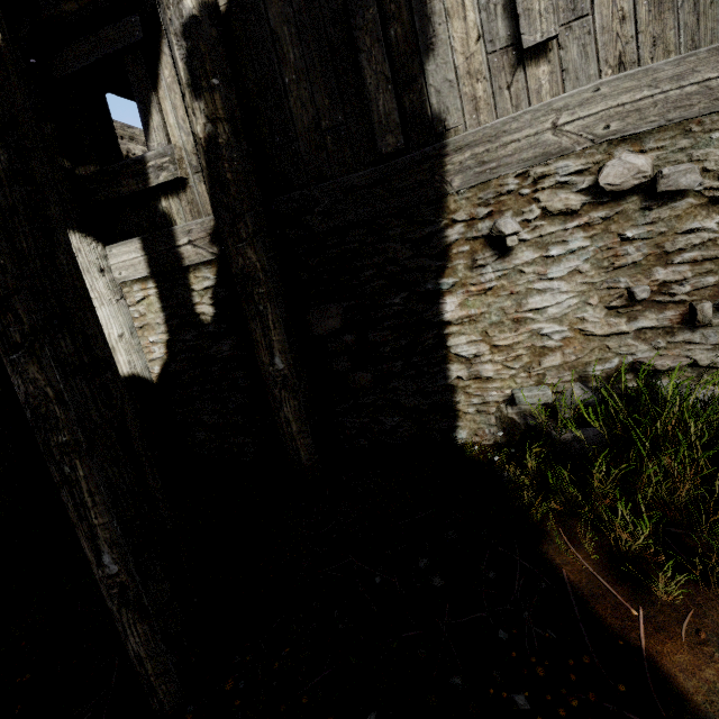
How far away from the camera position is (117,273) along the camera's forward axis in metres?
4.13

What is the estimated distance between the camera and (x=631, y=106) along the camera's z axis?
2627mm

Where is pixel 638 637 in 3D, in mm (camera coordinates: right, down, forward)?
(1439, 1433, 1853)

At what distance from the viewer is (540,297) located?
3.18 meters

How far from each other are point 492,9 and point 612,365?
2982 mm

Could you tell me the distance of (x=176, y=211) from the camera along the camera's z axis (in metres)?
3.85

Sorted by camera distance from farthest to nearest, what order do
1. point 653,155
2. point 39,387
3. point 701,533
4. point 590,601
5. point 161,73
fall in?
1. point 161,73
2. point 653,155
3. point 701,533
4. point 590,601
5. point 39,387

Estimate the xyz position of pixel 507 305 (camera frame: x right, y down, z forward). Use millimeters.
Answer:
(1342, -495, 3266)

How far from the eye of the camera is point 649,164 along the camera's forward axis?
2664mm

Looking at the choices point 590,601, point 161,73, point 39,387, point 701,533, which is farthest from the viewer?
point 161,73

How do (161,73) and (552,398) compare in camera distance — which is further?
(161,73)

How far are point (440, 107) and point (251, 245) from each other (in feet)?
6.57

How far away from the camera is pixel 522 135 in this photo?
285 cm

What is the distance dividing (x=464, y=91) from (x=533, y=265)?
152 cm

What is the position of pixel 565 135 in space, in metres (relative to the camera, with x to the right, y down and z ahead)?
(1.59, -1.73, 2.78)

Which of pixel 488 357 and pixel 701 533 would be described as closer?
pixel 701 533

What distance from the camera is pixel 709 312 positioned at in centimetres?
279

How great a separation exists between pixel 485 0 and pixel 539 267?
2.04m

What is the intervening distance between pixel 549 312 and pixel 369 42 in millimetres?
2718

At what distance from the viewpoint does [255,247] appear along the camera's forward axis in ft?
11.1

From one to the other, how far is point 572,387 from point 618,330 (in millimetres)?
607

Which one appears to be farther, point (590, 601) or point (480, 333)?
point (480, 333)

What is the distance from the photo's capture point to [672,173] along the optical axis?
2611 millimetres
